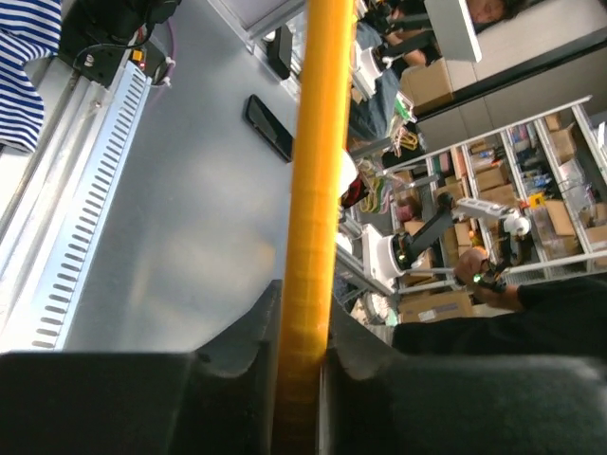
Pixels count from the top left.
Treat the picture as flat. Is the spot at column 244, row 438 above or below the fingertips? below
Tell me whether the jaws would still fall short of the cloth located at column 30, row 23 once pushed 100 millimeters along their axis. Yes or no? yes
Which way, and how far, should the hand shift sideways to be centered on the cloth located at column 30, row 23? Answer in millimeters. left 277 millimeters
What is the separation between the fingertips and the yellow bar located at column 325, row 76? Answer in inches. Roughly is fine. about 3 inches
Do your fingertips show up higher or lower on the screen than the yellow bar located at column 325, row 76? lower
